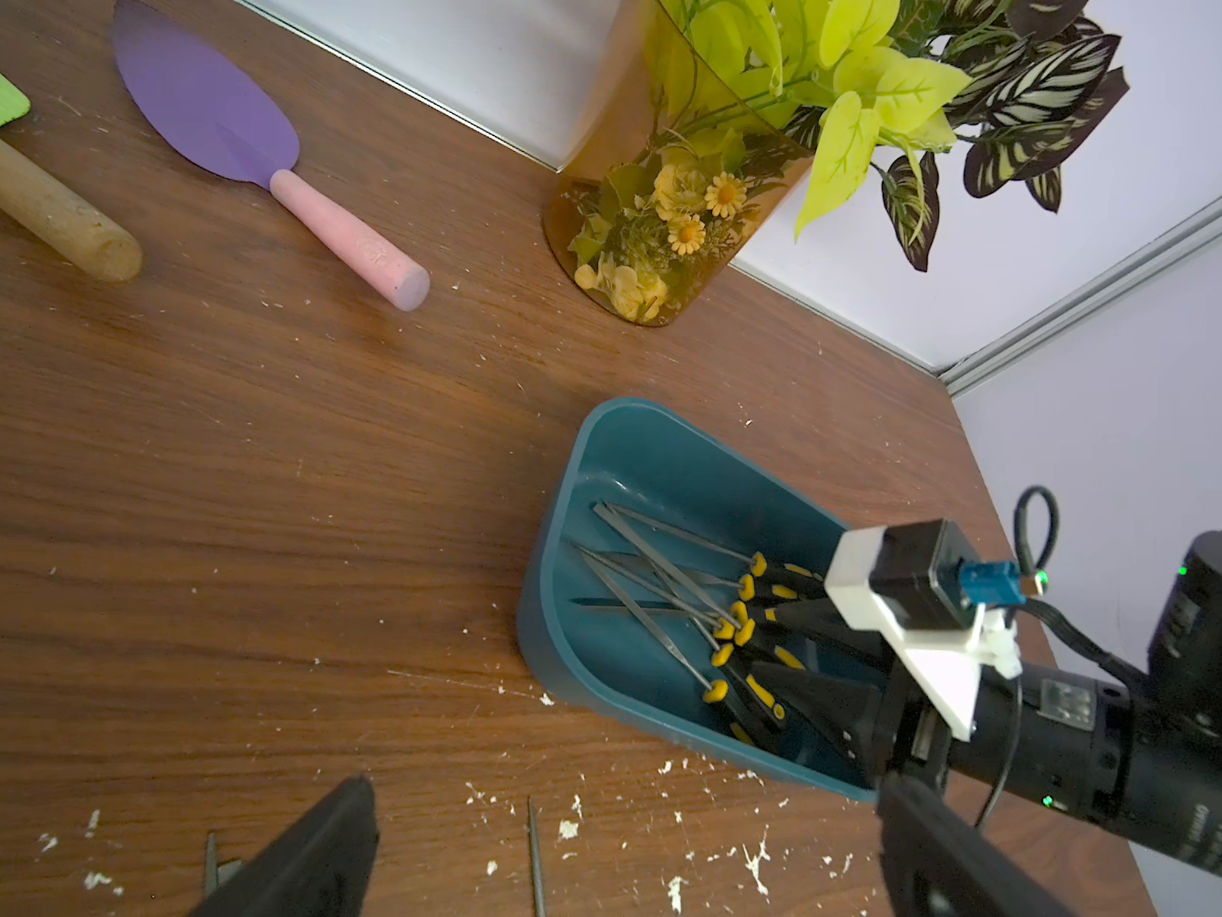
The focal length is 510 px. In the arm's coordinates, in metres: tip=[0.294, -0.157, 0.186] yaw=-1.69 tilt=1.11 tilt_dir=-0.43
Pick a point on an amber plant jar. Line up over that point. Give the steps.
Amber plant jar: at (683, 166)
Spot straight below the gripper: (407, 816)
Offset right in the picture ≈ 0.072 m
Offset up in the picture ≈ 0.336 m
Picture right, in the arm's axes = (cos(yaw), sin(yaw)) = (cos(-1.69), sin(-1.69)) = (-0.119, -0.993)
Picture up, in the arm's axes = (-sin(yaw), cos(yaw)) = (0.993, -0.119)
Move = offset right · picture right + offset up · picture up = 0.072 · (-0.119, -0.993) + 0.336 · (0.993, -0.119) = (0.325, -0.111) m
Goal = tip + move = (0.294, -0.157) + (0.325, -0.111) = (0.619, -0.268) m
Length of the move = √(0.325² + (-0.111)²) = 0.343 m
Lined up to begin with (within 0.02 m)? 0.343 ≥ 0.02, so no
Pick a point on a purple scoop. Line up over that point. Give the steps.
Purple scoop: at (199, 100)
Spot straight below the gripper: (407, 816)
Offset right in the picture ≈ -0.187 m
Offset up in the picture ≈ 0.329 m
Picture right, in the arm's axes = (cos(yaw), sin(yaw)) = (cos(-1.69), sin(-1.69)) = (-0.119, -0.993)
Picture up, in the arm's axes = (-sin(yaw), cos(yaw)) = (0.993, -0.119)
Move = offset right · picture right + offset up · picture up = -0.187 · (-0.119, -0.993) + 0.329 · (0.993, -0.119) = (0.349, 0.147) m
Goal = tip + move = (0.294, -0.157) + (0.349, 0.147) = (0.643, -0.010) m
Length of the move = √(0.349² + 0.147²) = 0.379 m
Lined up to begin with (within 0.02 m)? 0.379 ≥ 0.02, so no
